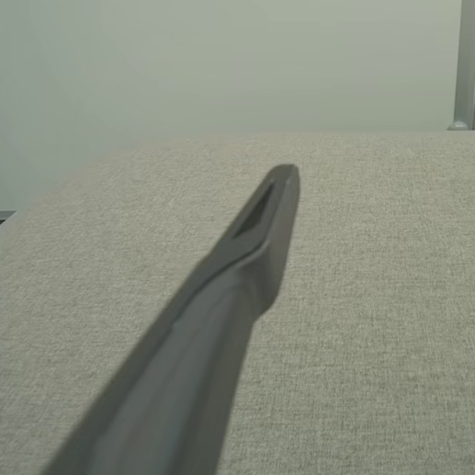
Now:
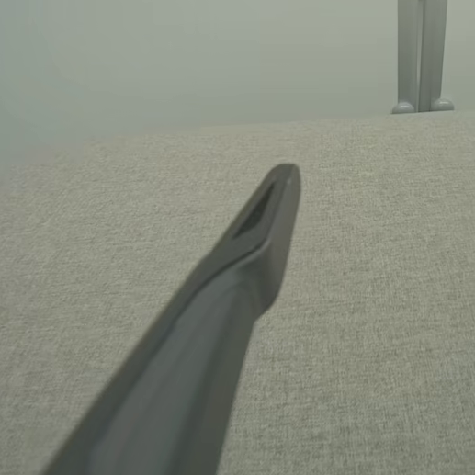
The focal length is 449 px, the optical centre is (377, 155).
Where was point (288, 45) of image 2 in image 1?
[355, 64]
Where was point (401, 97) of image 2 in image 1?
[457, 117]
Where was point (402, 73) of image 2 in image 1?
[460, 94]
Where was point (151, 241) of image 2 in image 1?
hidden
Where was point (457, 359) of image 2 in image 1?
out of view
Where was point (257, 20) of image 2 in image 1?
[330, 40]
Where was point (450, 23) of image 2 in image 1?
out of view
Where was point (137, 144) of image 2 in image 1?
[234, 144]
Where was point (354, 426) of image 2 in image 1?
[439, 375]
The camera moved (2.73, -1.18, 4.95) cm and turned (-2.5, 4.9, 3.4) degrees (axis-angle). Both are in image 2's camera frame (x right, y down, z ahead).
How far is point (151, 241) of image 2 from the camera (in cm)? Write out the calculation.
Same point in image 1: hidden, so can't triangulate
Depth by eye ≈ 27.8 cm
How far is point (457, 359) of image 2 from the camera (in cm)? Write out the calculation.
Same point in image 1: out of view, so can't triangulate
Depth by eye ≈ 20.5 cm
